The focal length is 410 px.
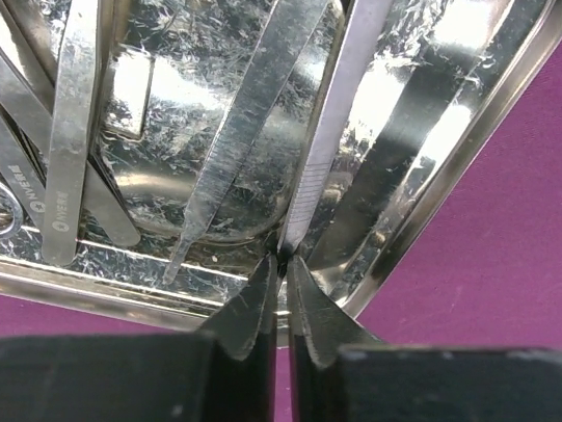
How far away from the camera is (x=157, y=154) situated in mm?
117

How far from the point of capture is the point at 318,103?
0.106 metres

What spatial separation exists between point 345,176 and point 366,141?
1.2cm

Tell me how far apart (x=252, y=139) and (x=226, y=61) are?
0.021m

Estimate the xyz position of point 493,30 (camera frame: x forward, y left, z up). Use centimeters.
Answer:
(9.6, -5.1, 4.3)

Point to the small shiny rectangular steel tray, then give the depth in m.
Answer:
[70,272], 0.143 m

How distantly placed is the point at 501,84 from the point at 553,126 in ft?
0.088

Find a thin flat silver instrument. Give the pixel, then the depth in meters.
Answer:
[335,117], 0.105 meters

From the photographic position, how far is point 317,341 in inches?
2.88

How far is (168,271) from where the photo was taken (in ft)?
0.476

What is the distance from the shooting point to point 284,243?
0.133m

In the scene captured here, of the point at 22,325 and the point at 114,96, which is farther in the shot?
the point at 22,325

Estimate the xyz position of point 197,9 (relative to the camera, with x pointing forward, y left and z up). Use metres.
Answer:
(0.094, 0.019, 0.046)

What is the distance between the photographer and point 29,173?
0.119m

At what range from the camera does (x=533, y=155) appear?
122mm

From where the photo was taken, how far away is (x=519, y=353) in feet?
0.106

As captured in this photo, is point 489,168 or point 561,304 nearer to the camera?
point 489,168

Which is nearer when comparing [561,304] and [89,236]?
[89,236]

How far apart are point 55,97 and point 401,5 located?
0.285 feet
